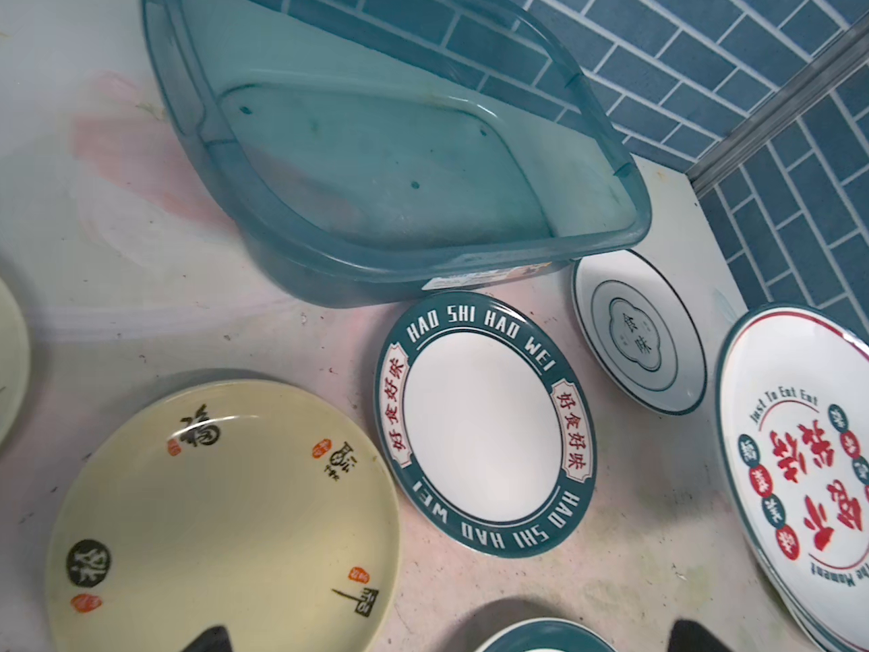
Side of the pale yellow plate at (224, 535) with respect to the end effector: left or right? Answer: Left.
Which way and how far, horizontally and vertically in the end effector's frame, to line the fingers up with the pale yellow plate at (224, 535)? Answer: Left 112 millimeters, then down 80 millimeters.
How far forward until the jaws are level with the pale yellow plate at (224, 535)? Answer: 104 millimeters.
